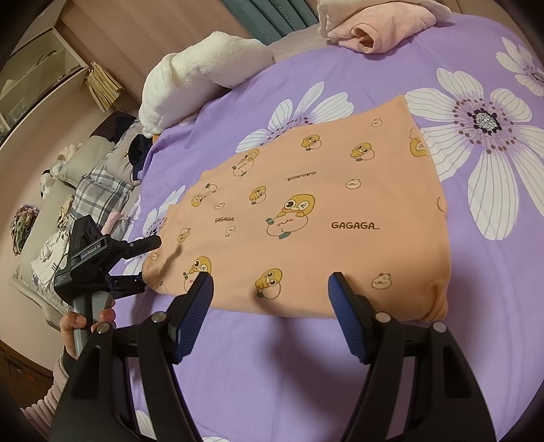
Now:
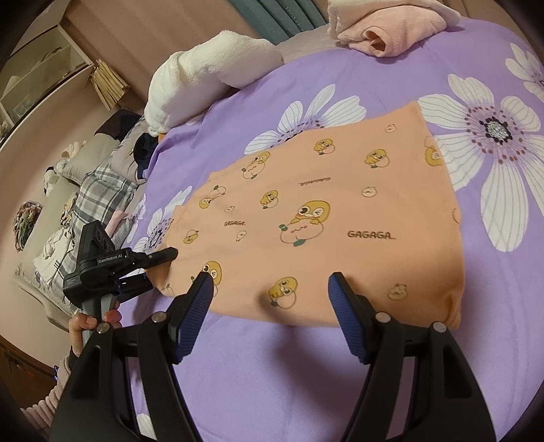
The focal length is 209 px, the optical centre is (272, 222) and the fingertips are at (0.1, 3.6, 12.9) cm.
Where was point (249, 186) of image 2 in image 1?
[239, 183]
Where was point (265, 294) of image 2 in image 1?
[252, 286]
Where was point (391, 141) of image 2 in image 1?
[376, 134]
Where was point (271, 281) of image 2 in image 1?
[258, 273]
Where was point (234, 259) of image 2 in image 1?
[223, 254]
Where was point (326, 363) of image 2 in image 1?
[321, 360]
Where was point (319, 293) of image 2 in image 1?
[304, 284]
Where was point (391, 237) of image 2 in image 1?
[375, 227]
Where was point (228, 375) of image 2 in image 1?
[222, 370]
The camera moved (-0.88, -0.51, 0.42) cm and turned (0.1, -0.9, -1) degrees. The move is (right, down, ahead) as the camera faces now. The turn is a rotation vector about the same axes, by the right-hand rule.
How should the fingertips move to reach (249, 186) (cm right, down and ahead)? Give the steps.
In image 1: (239, 183)
Lens distortion: small
With the camera's turn undone = (239, 183) rotated by (-0.1, 0.9, 1) degrees = (243, 183)
Shift in x = 243 - 249 = -6 px, too small to triangulate
Estimated depth ~ 26.3 cm
Right of the camera = (x - centre x) * depth / focal length = (249 - 272) * 26.3 / 209 = -2.9 cm
Down from the camera = (y - centre y) * depth / focal length = (186 - 222) * 26.3 / 209 = -4.5 cm
From the fingertips = (right, down, depth) - fingertips = (-2.9, -4.5, 26.3) - (0.1, 3.6, 12.9) = (-3.0, -8.1, 13.4) cm
Is that point where the fingertips would close? no
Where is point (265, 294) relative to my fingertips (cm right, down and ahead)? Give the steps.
In image 1: (252, 286)
Lens distortion: small
With the camera's turn undone = (252, 286) rotated by (-0.1, 0.9, 1) degrees = (254, 286)
Shift in x = 254 - 265 = -11 px
Pixels from centre = 254 - 272 = -18 px
Depth = (focal length * move right - pixels from centre * move ahead) / shift = (209 * (-0.88) - (-18) * 0.42) / (-11) = (-183.92 - (-7.56)) / (-11) = -176.36 / (-11) = 16.0 cm
Right of the camera ~ -0.6 cm
Down from the camera ~ 5.8 cm
From the fingertips = (right, down, depth) - fingertips = (-0.6, 5.8, 16.0) - (0.1, 3.6, 12.9) = (-0.7, 2.2, 3.1) cm
Is that point where the fingertips would close? no
